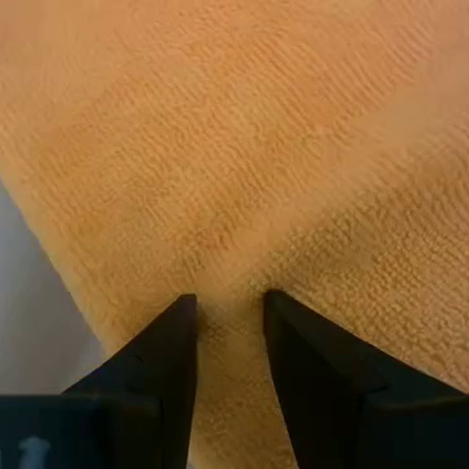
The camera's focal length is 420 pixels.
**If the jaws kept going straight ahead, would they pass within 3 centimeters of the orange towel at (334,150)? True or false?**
False

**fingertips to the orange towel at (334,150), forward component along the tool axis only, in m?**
0.011

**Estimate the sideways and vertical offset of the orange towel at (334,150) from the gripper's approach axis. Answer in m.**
0.026 right / 0.040 up

